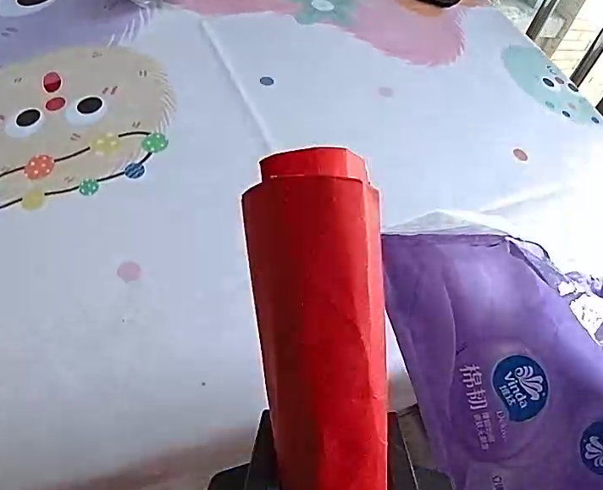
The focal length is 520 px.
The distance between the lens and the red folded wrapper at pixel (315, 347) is 3 in.
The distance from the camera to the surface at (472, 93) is 18 in.
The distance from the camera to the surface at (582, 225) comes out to 16 in.
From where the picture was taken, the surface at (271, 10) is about 19 in away.
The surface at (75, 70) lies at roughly 16 in from the camera.
